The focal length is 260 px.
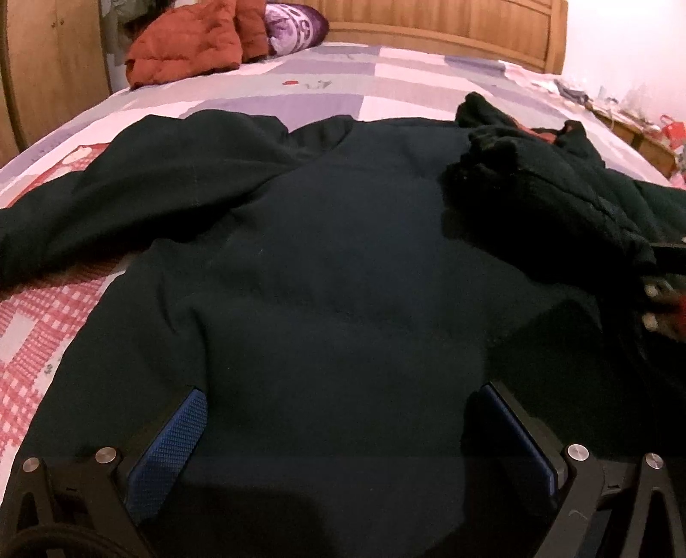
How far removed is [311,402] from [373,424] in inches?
0.96

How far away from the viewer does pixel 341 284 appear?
120 millimetres

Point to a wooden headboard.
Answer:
[450, 25]

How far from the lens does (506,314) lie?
0.363ft

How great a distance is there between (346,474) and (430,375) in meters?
0.050

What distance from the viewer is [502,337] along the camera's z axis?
10.5cm

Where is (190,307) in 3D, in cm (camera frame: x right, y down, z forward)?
(-7.1, 1.2, 11.3)

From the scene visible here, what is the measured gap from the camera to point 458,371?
0.321 ft

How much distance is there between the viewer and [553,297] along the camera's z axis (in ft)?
0.369

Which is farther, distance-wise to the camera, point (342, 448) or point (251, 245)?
point (251, 245)

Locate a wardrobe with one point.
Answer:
(46, 72)

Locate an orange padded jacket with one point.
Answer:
(185,47)

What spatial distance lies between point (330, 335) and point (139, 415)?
9.6cm

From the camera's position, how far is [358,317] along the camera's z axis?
4.51 inches

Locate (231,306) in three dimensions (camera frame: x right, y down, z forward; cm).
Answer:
(-4.9, 1.1, 11.5)

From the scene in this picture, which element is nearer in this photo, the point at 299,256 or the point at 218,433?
the point at 218,433

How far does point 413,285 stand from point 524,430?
7.8cm

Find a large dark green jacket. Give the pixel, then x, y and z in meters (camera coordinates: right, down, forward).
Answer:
[343,266], at (0.001, -0.007, 0.123)

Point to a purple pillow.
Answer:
[296,25]

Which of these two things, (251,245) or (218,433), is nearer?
(218,433)

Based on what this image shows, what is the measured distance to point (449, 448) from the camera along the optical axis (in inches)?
3.12

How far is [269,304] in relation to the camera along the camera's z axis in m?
0.118
